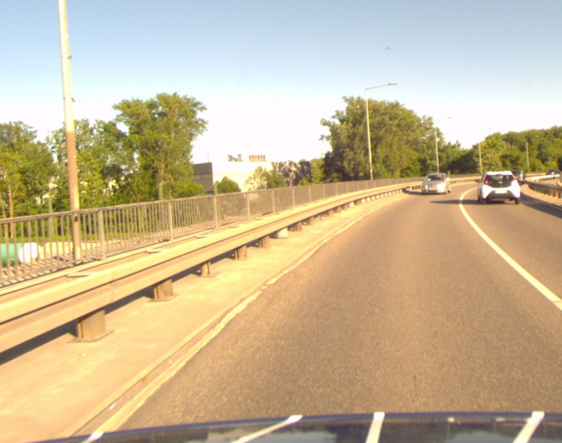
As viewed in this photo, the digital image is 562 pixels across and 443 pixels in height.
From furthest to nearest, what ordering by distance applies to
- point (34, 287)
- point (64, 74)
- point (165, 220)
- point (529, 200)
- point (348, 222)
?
1. point (529, 200)
2. point (348, 222)
3. point (165, 220)
4. point (64, 74)
5. point (34, 287)

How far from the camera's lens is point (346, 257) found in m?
9.46

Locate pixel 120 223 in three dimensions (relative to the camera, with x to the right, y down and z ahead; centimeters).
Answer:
(-302, 1, 1023)

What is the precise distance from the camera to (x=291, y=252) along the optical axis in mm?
10054

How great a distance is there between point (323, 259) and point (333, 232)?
382 cm

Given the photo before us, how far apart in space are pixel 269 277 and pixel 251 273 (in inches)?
17.5

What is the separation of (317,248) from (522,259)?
14.8 feet

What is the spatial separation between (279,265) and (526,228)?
705 centimetres

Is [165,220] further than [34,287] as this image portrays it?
Yes

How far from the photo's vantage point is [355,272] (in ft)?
26.4

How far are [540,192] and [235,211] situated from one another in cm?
1857

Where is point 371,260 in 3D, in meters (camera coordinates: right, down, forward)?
(1.68, 0.72, 8.42)

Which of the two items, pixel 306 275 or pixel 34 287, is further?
pixel 34 287

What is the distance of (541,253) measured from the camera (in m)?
8.10

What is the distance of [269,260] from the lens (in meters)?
9.25

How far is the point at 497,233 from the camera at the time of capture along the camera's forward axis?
1073cm

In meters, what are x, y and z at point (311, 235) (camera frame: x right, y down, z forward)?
(0.89, 0.36, 12.39)

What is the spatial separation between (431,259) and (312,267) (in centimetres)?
215

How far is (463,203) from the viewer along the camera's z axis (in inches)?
798

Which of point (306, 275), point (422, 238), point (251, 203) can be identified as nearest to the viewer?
point (306, 275)

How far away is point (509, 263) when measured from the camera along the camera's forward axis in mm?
7397

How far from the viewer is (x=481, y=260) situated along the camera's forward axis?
7.77m

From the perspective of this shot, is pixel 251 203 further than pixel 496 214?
Yes
